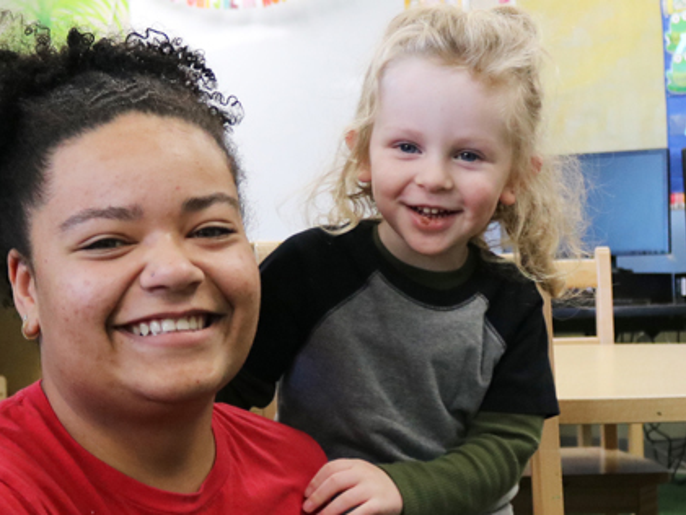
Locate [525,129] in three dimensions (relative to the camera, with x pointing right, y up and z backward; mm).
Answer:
(191, 134, -1117)

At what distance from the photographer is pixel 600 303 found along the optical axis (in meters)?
2.59

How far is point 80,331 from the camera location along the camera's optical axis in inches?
26.2

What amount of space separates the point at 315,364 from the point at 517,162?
0.30 m

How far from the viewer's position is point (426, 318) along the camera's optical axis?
3.46 feet

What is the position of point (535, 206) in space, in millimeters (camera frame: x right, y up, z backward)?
(221, 59, -1228)

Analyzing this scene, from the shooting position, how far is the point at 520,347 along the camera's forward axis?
1.09 m

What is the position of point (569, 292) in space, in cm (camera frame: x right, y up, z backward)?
(52, -8, -244)

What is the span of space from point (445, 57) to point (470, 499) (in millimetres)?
427

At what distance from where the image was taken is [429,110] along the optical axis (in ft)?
3.43

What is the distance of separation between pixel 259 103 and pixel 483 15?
241cm

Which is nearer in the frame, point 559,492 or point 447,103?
point 447,103

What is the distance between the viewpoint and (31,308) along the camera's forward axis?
714mm

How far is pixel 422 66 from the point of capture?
107 centimetres

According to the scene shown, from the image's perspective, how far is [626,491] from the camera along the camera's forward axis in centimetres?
191

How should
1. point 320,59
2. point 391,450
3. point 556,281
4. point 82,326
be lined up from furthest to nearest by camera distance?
point 320,59 > point 556,281 > point 391,450 > point 82,326

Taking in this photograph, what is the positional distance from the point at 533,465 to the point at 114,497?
841 millimetres

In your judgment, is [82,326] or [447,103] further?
[447,103]

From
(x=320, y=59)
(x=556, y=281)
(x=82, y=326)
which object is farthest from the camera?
(x=320, y=59)

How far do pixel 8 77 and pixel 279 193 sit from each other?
2700mm

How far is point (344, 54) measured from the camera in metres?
3.40

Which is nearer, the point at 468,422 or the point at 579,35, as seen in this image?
the point at 468,422

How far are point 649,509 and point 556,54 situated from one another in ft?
7.95
